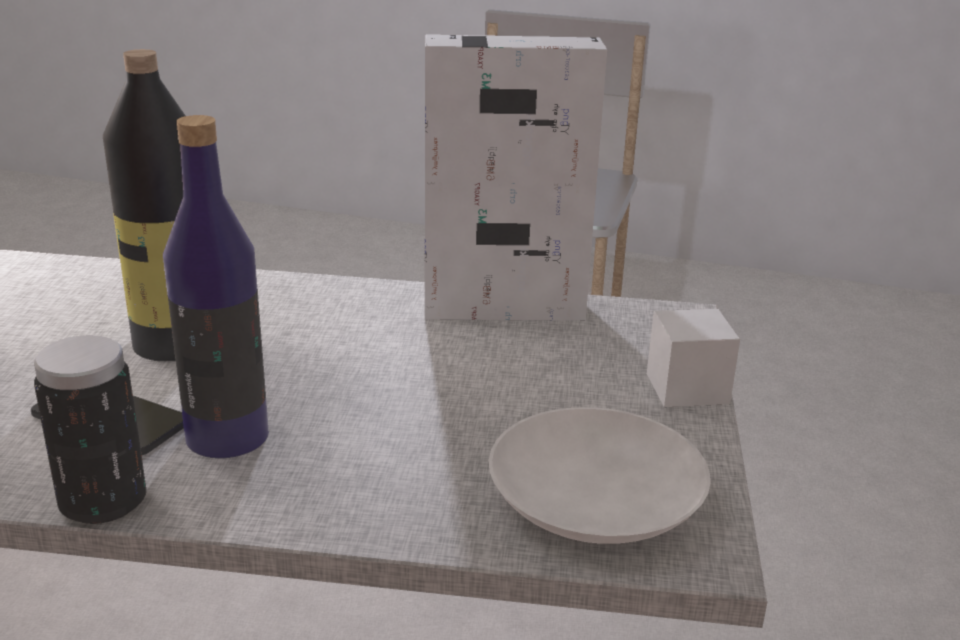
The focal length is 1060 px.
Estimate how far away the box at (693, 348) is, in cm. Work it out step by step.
Real size ≈ 9.5 cm
Endpoints: (693, 310), (693, 405)
Apparent size = 405 - 310 = 95 px
Distance from the camera = focal length × real size / apparent size = 1060 × 9.5 / 95 = 106.0 cm
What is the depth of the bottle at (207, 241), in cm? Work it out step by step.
Real size ≈ 30.6 cm
Endpoints: (197, 115), (225, 457)
Apparent size = √((225 - 197)² + (457 - 115)²) = 343 px
Distance from the camera = focal length × real size / apparent size = 1060 × 30.6 / 343 = 94.6 cm
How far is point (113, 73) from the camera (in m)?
3.731
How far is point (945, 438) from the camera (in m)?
2.540
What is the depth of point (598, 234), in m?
2.464
